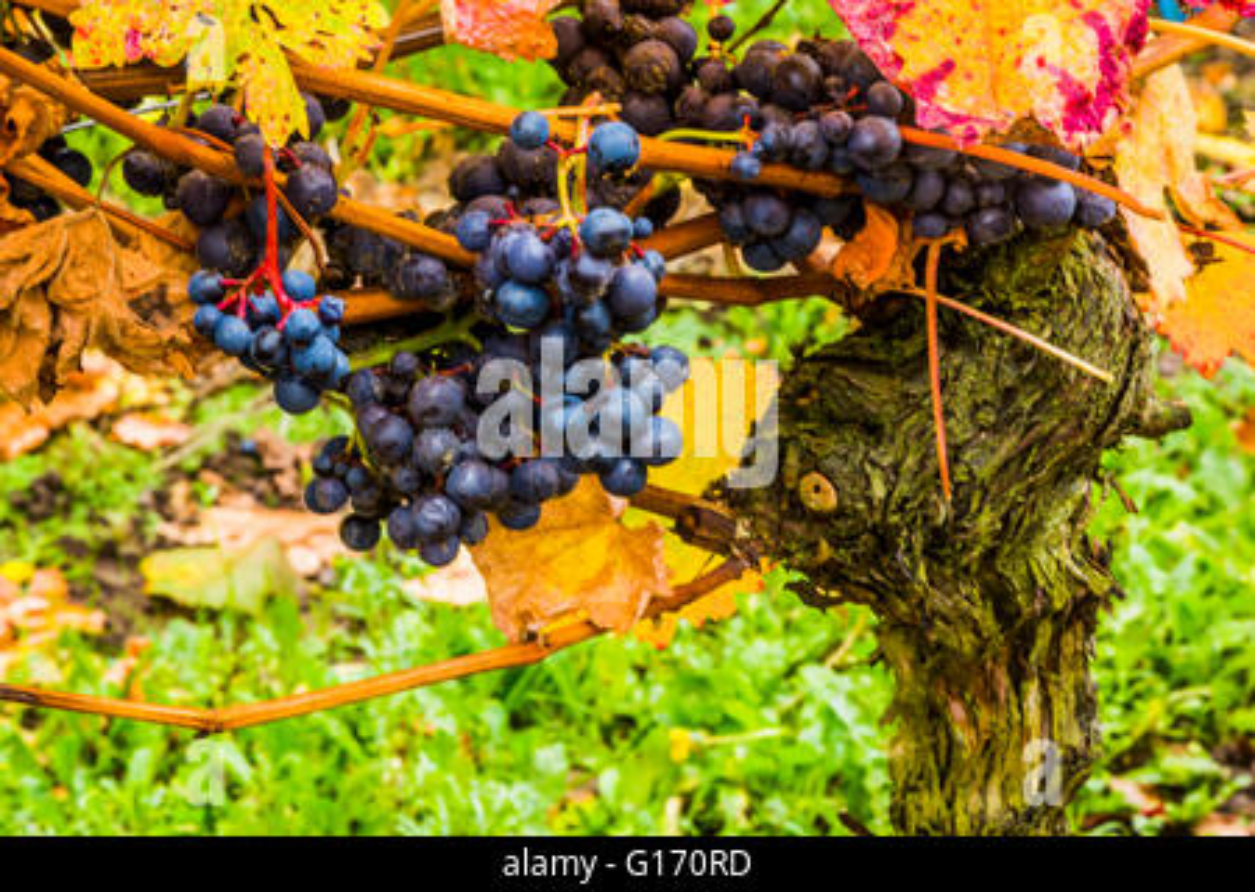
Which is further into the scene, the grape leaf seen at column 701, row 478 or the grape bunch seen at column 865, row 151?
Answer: the grape leaf
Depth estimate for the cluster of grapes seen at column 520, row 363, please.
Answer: about 561 mm
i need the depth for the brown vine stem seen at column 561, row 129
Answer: about 559 mm
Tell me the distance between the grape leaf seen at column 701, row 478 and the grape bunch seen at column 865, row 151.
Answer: about 176 mm
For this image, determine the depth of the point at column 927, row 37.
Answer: about 524 mm
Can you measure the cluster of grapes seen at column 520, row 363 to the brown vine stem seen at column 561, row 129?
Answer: about 69 mm
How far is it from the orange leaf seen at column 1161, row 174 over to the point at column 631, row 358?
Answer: about 163 mm
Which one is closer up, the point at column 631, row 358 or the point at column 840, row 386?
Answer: the point at column 631, row 358
